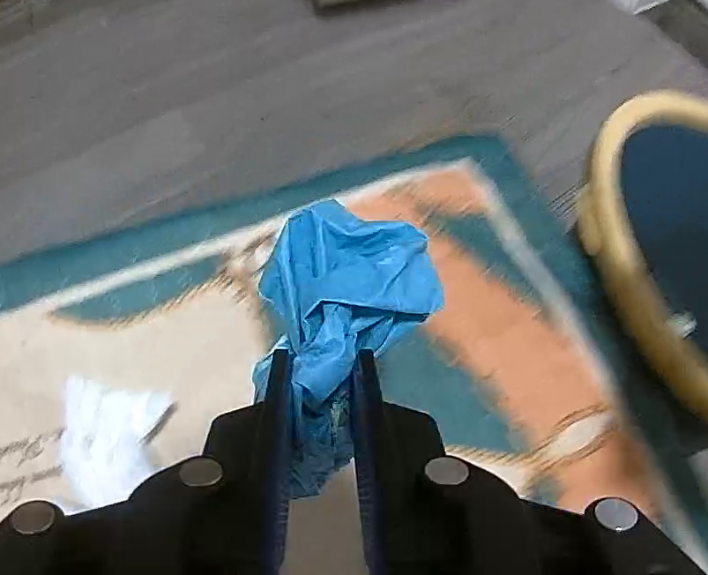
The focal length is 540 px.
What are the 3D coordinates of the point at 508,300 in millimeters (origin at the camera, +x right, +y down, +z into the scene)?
(79, 7, 272)

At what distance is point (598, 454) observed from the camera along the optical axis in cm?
23.9

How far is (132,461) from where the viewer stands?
0.204 metres

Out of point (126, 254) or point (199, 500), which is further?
point (126, 254)

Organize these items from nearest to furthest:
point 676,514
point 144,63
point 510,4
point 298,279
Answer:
point 298,279, point 676,514, point 144,63, point 510,4

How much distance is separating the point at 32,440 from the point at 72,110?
1.753 ft

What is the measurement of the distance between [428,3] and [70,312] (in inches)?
30.82

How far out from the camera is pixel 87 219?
0.534m

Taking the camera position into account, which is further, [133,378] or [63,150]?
[63,150]

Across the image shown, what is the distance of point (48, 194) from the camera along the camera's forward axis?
54.1 centimetres

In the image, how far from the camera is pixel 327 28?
2.398 ft

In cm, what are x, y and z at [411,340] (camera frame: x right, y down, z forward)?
(2.8, 2.6, 25.9)

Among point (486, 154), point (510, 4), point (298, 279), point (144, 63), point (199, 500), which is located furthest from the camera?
point (510, 4)

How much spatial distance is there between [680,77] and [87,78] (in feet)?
3.300

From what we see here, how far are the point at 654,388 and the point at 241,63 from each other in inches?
24.78

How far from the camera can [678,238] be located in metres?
0.296

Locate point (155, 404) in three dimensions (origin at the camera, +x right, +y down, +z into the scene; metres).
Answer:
(-0.085, 0.052, 0.222)

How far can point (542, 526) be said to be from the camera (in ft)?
0.225

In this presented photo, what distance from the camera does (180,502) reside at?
0.234 feet

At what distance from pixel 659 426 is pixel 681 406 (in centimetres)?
2.0

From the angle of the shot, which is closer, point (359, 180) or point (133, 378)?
point (133, 378)

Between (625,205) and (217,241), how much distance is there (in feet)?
0.752

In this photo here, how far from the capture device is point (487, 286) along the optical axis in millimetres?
275
